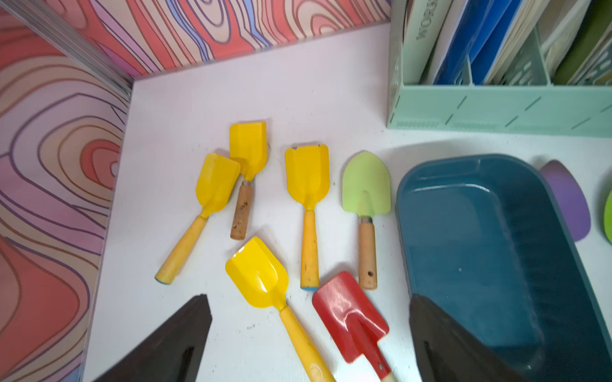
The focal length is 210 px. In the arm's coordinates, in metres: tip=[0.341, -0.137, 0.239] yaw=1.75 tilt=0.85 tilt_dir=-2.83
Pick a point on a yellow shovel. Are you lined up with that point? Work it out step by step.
Yellow shovel: pixel (258, 274)
Spot straight below the gripper: (330, 287)
Offset right in the picture ≈ -0.099 m
Offset up in the picture ≈ 0.015 m
Picture right, in the arm's axes = (cos(yaw), sin(yaw)) = (cos(1.75), sin(1.75)) = (-0.178, 0.984)
Picture up, in the arm's axes = (-sin(yaw), cos(yaw)) = (-0.984, -0.178)
Move = offset right × picture right + offset up × picture up = -0.099 × (-0.178, 0.984) + 0.015 × (-0.984, -0.178) = (0.003, -0.100) m
New position = tip + move = (0.341, -0.137) + (0.003, -0.100) = (0.344, -0.237) m
Length of the move = √(0.003² + (-0.100)²) = 0.100 m
Lined up (within 0.02 m)? 0.100 ≥ 0.02, so no
